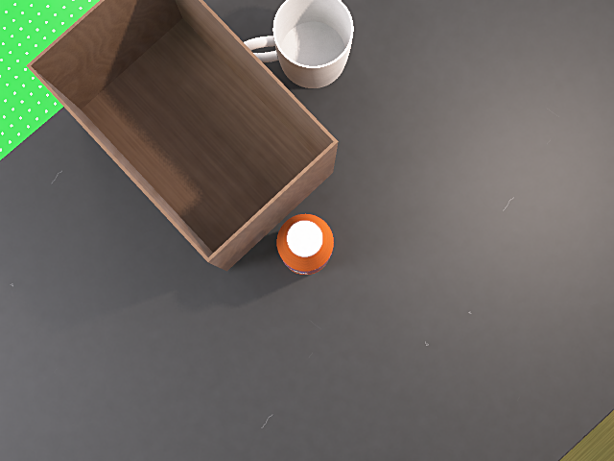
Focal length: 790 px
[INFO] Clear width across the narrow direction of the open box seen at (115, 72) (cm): 14.1 centimeters
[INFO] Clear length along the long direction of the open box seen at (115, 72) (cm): 22.1 centimeters
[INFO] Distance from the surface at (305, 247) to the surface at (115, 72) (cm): 29.0 centimeters
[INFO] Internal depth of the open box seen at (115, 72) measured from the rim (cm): 14.7 centimeters
